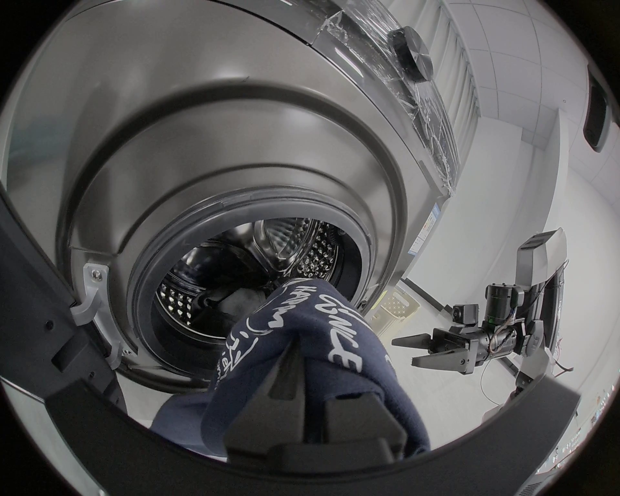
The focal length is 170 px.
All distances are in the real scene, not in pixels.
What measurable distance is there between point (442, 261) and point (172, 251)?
2601mm

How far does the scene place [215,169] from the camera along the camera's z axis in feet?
0.30

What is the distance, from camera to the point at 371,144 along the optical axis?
131 millimetres

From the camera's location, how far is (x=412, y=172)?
0.18m

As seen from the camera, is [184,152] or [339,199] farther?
[339,199]

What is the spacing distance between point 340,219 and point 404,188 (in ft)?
0.34

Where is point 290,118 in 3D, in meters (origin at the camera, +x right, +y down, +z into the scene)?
(-0.013, -0.086, 0.094)

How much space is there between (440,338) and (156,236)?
0.36m

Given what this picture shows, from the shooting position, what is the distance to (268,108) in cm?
8.4

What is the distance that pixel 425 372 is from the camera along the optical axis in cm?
76.4

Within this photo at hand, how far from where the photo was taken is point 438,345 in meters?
0.20

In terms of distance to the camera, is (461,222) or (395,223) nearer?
(395,223)

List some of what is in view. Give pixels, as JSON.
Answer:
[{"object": "navy garment", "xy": [310, 336]}]

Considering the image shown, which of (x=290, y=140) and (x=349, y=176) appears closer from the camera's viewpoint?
(x=290, y=140)

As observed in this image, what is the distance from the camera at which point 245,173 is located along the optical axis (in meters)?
0.10

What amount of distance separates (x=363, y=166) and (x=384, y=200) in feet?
0.19

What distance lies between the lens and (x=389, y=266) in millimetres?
292

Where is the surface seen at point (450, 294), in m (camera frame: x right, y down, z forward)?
(1.885, 0.632, 1.778)
